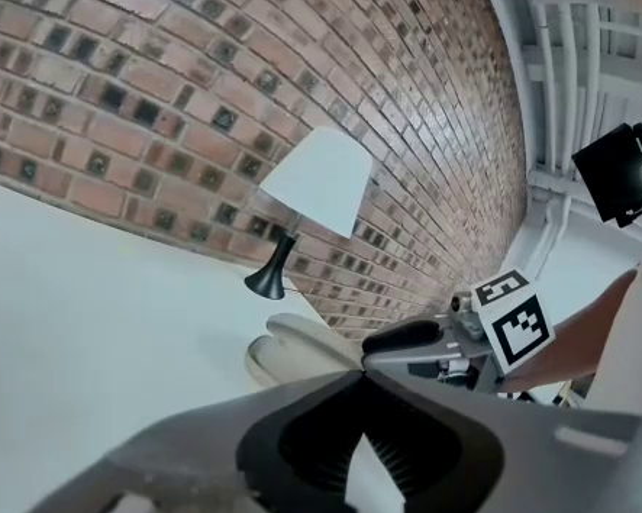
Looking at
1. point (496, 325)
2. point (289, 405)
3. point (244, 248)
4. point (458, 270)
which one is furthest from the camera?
point (458, 270)

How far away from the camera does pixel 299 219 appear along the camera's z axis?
0.48 meters

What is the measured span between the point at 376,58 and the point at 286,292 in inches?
27.19

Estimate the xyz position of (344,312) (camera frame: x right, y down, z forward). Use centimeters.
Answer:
(9.0, 22.5, 85.7)

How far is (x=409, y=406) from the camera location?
0.209 feet

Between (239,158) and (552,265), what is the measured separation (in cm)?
320.4

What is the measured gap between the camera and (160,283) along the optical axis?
0.32m

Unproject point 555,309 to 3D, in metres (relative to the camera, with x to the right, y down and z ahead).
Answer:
(2.665, 0.625, 1.626)

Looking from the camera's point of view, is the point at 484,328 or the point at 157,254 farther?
the point at 157,254

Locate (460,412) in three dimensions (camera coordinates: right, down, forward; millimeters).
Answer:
(44, 52, 53)

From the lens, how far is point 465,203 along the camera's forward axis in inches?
41.72

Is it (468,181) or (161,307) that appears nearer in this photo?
(161,307)

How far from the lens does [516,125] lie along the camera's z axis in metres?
1.08

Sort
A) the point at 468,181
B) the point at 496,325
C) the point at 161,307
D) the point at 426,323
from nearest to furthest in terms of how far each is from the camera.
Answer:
the point at 496,325 < the point at 426,323 < the point at 161,307 < the point at 468,181

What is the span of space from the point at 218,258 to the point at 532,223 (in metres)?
3.47

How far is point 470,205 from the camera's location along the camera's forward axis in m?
1.10

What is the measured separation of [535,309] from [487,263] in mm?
2250

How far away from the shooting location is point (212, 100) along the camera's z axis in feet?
1.23

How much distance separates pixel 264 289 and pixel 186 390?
28.9 cm

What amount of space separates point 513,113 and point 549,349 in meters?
1.76

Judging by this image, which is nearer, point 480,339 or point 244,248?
point 480,339

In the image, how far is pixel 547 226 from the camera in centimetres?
183.3

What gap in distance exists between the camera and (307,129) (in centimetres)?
49.7
